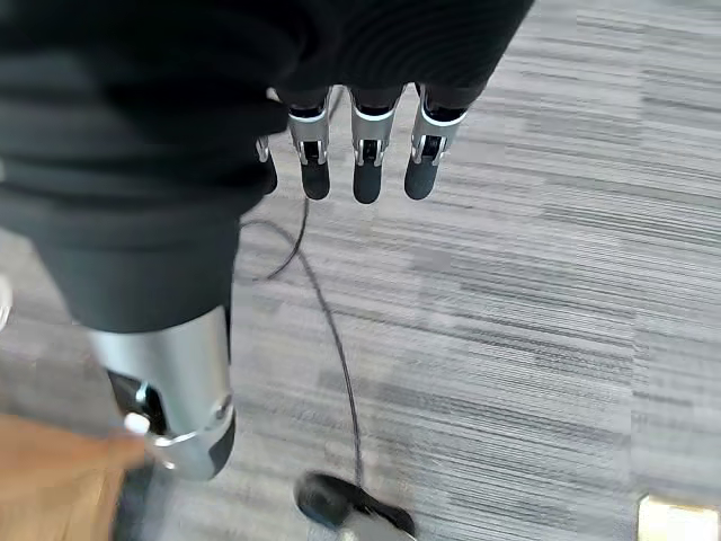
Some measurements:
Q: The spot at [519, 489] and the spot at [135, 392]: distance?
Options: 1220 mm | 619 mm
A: 619 mm
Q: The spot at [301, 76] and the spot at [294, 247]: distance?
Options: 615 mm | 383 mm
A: 615 mm
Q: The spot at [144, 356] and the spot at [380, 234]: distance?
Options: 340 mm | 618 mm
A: 618 mm
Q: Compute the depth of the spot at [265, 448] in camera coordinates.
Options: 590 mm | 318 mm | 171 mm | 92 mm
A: 590 mm
